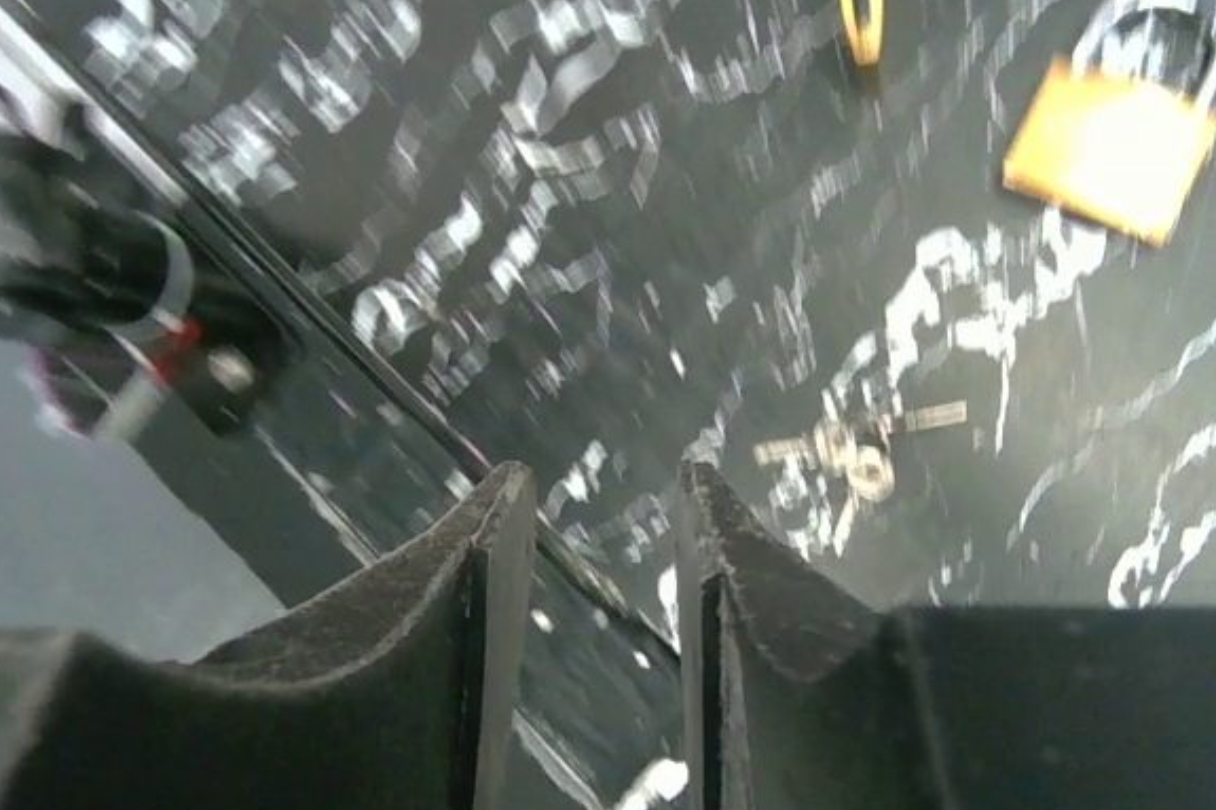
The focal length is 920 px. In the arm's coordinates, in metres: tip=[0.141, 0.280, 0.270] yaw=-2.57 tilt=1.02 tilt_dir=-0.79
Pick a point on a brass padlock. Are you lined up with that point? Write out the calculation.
Brass padlock: pixel (1117, 136)
Where the gripper would land if it went straight down: (816, 480)
Gap right in the image ≈ 0.123 m
Gap up in the image ≈ 0.135 m
Image right, in the arm's axes = (cos(yaw), sin(yaw)) = (cos(-2.57), sin(-2.57)) = (-0.841, -0.541)
Image up, in the arm's axes = (-sin(yaw), cos(yaw)) = (0.541, -0.841)
Move = gap right × image right + gap up × image up = 0.123 × (-0.841, -0.541) + 0.135 × (0.541, -0.841) = (-0.030, -0.180) m
Target = tip + move = (0.141, 0.280) + (-0.030, -0.180) = (0.111, 0.100) m
Distance to move = √((-0.030)² + (-0.180)²) = 0.182 m
Lined up (within 0.02 m)? 0.182 ≥ 0.02, so no
